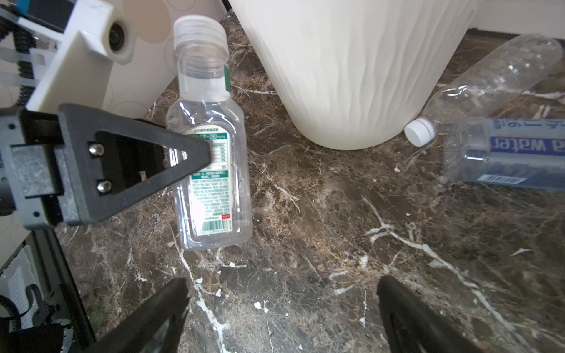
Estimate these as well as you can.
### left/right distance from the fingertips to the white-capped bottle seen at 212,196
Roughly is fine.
left by 49 mm

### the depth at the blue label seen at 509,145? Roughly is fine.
about 189 mm

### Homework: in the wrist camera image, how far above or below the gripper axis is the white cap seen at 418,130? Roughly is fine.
up by 23 mm

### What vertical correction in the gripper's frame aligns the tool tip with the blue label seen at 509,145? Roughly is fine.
up by 26 mm

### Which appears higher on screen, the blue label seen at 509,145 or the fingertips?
the blue label seen at 509,145

